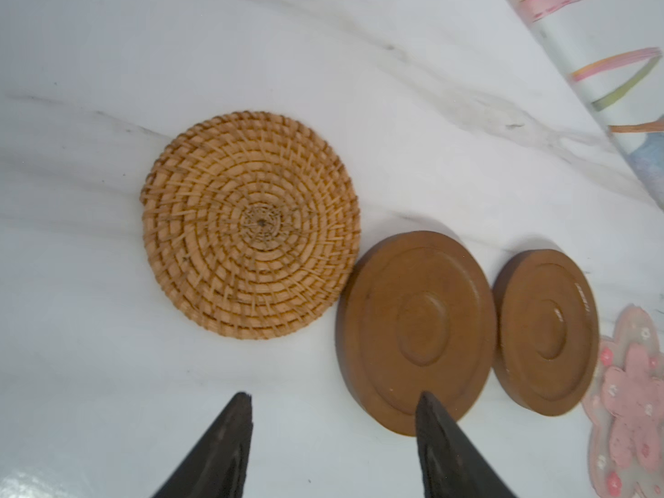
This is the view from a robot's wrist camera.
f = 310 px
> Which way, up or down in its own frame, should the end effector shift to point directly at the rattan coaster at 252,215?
Up
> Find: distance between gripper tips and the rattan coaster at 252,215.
About 9.4 cm
